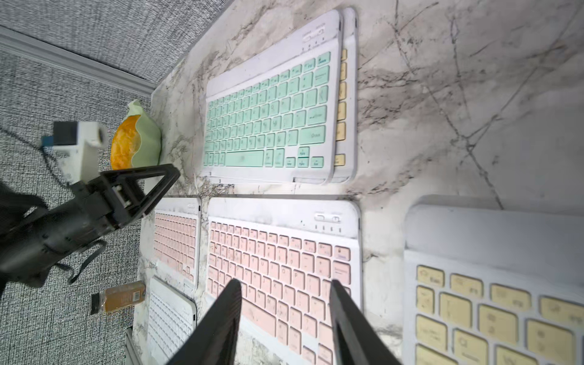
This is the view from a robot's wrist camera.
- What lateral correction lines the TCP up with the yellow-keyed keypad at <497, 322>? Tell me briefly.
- Approximately 0.114 m right.
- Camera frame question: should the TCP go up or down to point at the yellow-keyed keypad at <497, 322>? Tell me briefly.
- Move down in the image.
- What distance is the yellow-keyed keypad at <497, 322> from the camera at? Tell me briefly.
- 0.110 m or so.
